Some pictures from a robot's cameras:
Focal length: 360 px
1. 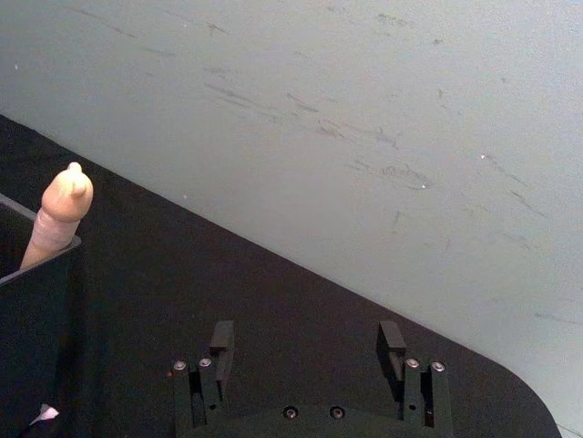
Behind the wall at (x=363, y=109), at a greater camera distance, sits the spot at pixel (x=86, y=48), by 2.7 in.
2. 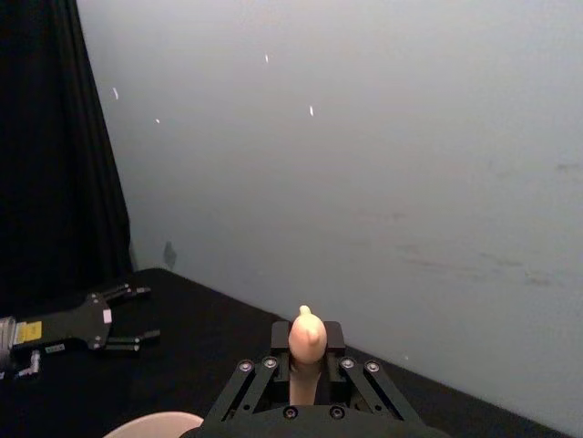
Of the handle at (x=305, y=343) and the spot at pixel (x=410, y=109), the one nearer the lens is the handle at (x=305, y=343).
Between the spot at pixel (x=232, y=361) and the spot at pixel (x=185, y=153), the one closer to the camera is the spot at pixel (x=232, y=361).
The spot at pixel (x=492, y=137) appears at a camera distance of 14.6 in.
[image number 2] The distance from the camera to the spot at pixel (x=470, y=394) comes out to 18.0 in.
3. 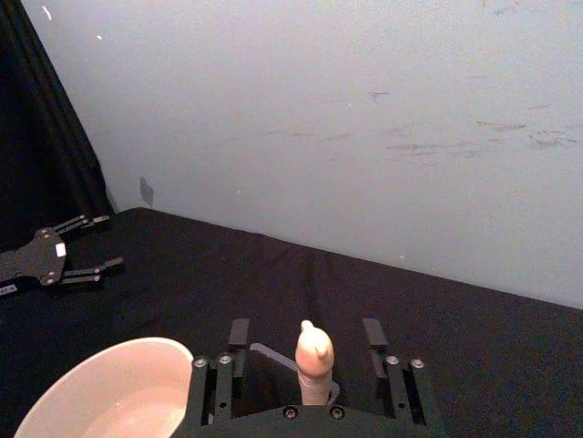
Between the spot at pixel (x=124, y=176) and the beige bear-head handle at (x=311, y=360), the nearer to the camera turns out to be the beige bear-head handle at (x=311, y=360).
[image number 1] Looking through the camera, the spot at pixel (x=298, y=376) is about 12.2 in away.
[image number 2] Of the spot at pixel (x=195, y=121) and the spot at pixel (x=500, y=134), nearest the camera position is the spot at pixel (x=500, y=134).
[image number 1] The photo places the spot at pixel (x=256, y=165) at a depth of 17.2 in.
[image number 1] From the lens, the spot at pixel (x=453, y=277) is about 16.3 in away.
